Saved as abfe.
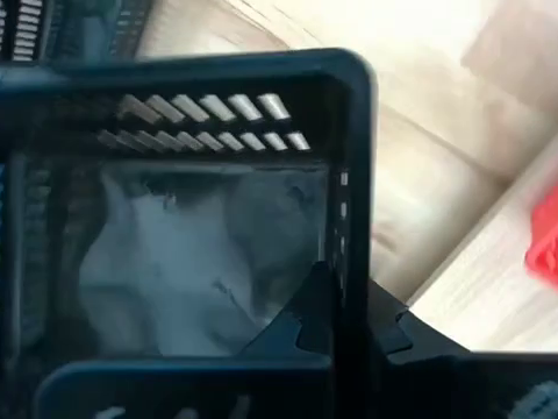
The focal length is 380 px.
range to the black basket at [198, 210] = 0.15 m
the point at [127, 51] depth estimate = 0.31 m
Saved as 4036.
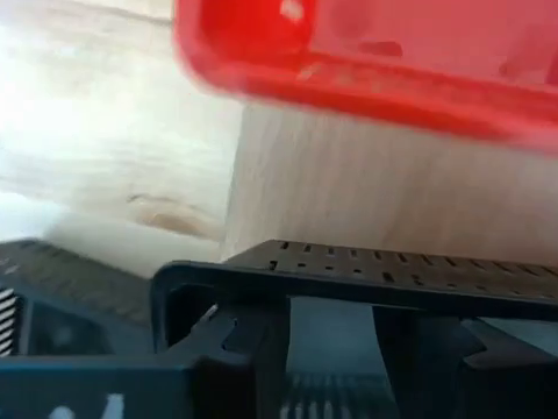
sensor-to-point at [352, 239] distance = 0.13 m
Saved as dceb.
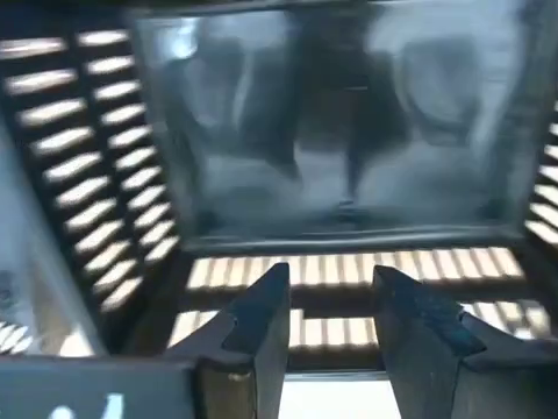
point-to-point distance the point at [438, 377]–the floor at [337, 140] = 0.14 m
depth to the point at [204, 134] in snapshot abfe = 0.12 m
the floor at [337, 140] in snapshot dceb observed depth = 0.19 m
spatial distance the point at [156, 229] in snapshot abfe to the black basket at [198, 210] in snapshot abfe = 0.02 m
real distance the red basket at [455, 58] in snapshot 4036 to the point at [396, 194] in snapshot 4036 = 0.06 m
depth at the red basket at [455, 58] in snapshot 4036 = 0.14 m
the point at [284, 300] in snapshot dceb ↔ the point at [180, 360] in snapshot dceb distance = 0.05 m
